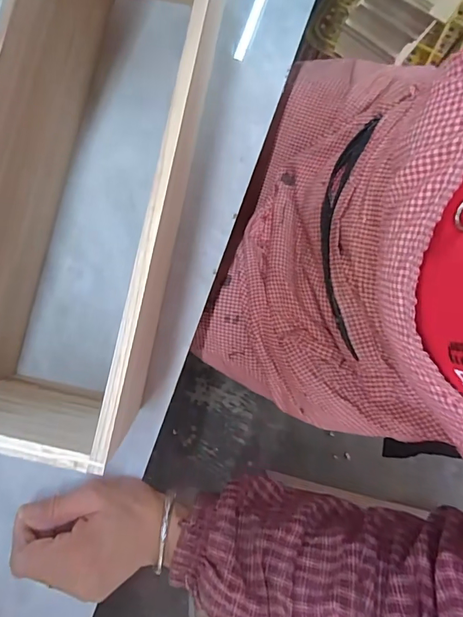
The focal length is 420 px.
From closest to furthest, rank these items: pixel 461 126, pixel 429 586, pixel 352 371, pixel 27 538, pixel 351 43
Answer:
pixel 461 126 → pixel 429 586 → pixel 27 538 → pixel 352 371 → pixel 351 43

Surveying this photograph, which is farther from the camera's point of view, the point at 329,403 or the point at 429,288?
the point at 329,403

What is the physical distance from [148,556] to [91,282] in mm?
221

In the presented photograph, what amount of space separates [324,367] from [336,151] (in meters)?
0.223

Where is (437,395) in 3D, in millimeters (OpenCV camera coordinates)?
(109, 42, 250)

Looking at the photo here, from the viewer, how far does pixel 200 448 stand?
1069mm

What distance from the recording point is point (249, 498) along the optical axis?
0.372 metres

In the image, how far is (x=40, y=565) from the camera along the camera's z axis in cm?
31.2

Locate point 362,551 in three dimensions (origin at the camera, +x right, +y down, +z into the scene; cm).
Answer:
(8.3, 15.3, 31.8)

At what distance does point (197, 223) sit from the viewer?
382mm

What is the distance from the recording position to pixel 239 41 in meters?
0.383

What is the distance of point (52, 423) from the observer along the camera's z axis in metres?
0.253

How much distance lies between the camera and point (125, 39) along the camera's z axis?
37.7 centimetres

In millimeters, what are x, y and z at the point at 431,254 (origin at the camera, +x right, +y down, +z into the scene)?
(98, -31, 219)

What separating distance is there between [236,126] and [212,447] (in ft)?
2.785

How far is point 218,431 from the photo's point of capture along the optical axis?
107.8cm

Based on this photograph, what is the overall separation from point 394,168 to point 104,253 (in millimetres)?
249

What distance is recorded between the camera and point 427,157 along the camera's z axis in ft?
0.759

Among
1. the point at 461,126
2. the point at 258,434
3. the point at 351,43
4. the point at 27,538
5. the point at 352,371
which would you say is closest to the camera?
the point at 461,126

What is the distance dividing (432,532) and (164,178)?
0.940ft

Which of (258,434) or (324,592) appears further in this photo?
(258,434)

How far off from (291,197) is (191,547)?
1.150 feet

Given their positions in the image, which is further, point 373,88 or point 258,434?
point 258,434
